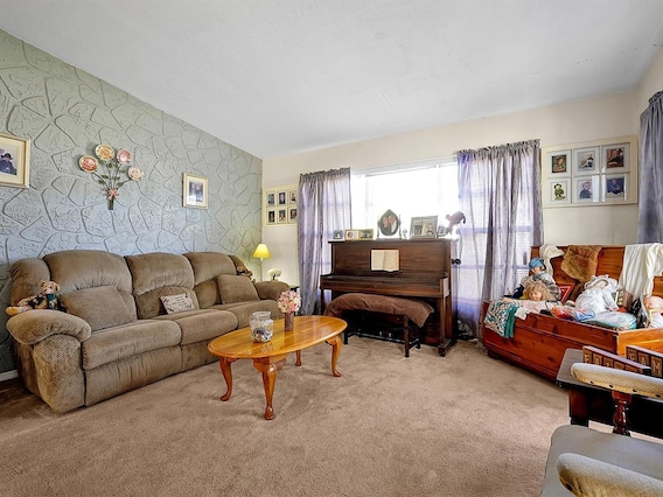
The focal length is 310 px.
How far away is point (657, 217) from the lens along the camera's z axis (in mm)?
2347

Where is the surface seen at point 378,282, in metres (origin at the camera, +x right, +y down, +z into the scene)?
(0.55, 0.40, 3.58)

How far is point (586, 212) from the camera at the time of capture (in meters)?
3.08

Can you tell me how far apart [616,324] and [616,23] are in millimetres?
2105

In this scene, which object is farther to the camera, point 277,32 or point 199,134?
point 199,134

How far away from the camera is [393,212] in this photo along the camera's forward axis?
4.02 m

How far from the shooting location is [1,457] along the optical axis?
169 centimetres

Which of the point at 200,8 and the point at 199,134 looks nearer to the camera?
the point at 200,8

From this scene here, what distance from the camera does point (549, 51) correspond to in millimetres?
2424

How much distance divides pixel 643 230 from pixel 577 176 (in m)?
0.84

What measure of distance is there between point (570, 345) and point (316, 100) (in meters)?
3.27

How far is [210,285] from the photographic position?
12.7 ft

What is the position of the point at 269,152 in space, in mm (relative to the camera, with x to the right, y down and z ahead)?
(-1000, -1545, 4993)

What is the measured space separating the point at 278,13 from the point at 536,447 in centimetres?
327

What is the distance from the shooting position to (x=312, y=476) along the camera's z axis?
148cm

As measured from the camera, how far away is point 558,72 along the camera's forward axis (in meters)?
2.67

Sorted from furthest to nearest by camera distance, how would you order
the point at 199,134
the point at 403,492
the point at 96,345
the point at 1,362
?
the point at 199,134, the point at 1,362, the point at 96,345, the point at 403,492

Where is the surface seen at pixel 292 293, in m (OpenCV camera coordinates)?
(-0.33, 0.38, 2.62)

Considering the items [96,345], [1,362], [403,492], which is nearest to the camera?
[403,492]

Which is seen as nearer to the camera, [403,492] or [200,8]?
[403,492]

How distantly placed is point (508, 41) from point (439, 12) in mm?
639

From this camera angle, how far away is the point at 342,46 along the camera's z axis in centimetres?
256

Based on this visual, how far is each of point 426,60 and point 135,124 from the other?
130 inches
